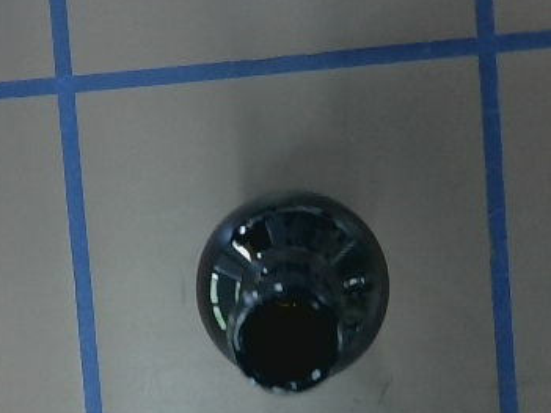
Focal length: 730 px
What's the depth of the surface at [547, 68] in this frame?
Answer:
41.6 centimetres
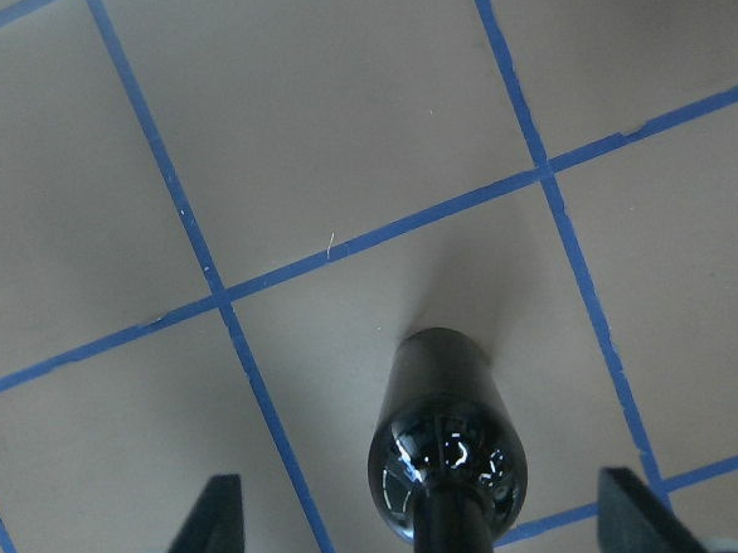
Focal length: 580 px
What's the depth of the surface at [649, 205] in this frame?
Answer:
38.3 centimetres
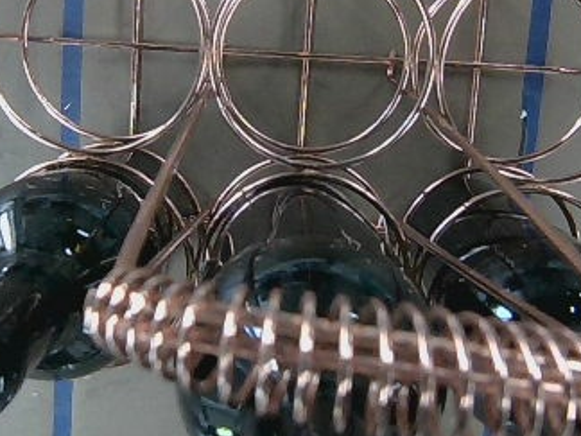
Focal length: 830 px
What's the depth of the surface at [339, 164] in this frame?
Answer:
42.8 centimetres
